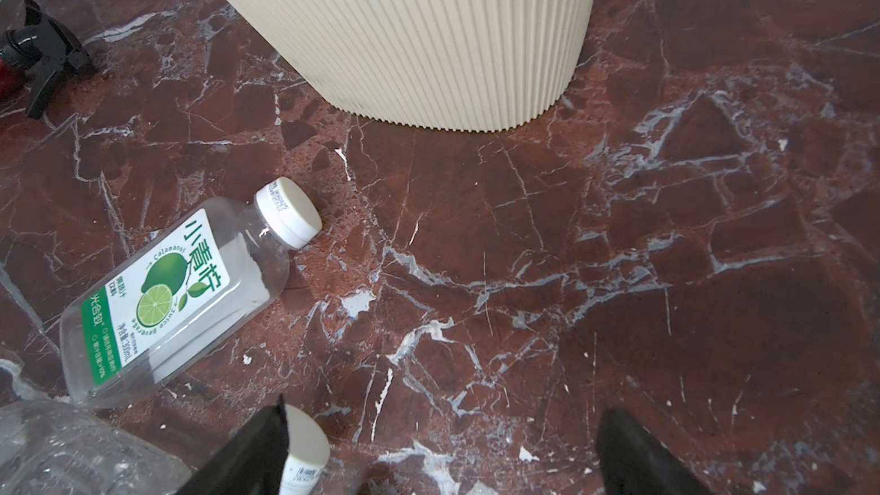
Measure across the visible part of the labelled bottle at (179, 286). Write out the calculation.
Actual span ~ 7.1 cm
Endpoints: (148, 245), (222, 340)
Span in pixels = sqrt((222 - 148)**2 + (340 - 245)**2) = 120 px
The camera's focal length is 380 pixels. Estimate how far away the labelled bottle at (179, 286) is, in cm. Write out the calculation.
Depth = focal length * actual span / span in pixels = 380 * 7.1 / 120 = 22.5 cm
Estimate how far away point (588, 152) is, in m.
0.229
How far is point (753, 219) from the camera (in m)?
0.198
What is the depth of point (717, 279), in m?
0.193
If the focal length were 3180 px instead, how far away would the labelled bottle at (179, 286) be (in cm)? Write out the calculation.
Depth = focal length * actual span / span in pixels = 3180 * 7.1 / 120 = 188.2 cm
